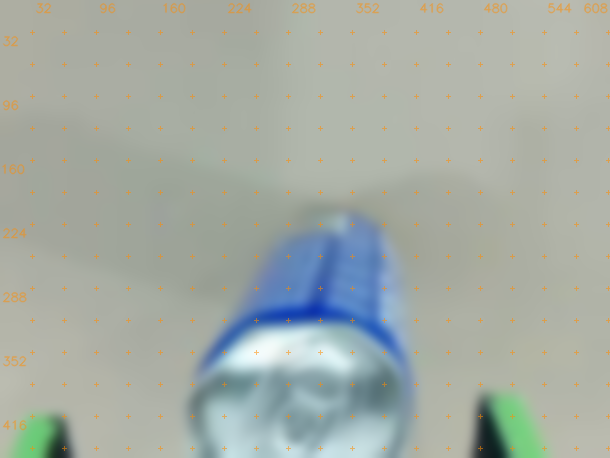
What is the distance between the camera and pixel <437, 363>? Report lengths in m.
0.281 metres
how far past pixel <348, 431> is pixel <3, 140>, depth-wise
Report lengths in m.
0.120 metres
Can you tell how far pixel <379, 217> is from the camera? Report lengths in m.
0.272 metres
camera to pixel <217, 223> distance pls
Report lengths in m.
0.279 metres
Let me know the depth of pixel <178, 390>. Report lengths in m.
0.295 metres
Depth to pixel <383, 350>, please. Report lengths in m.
0.158 metres
